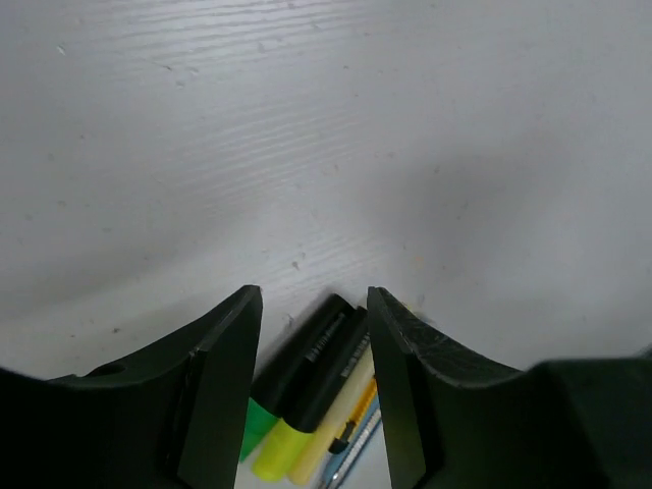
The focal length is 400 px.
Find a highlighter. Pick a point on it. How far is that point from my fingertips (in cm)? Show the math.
Where the fingertips would meet: at (313, 293), depth ≈ 14.9 cm
Highlighter: at (277, 387), depth ≈ 21.1 cm
Ahead = object depth - fingertip depth = 21.1 - 14.9 = 6.2 cm
Right of the fingertips ≈ -2.1 cm
Down from the fingertips ≈ 5.7 cm
Distance = √(ahead² + right² + down²) = √(6.2² + (-2.1)² + 5.7²) = 8.7 cm
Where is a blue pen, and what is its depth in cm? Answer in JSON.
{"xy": [340, 464], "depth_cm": 25.8}
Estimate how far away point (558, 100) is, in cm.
27.1
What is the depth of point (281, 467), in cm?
21.2
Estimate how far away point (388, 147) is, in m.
0.226
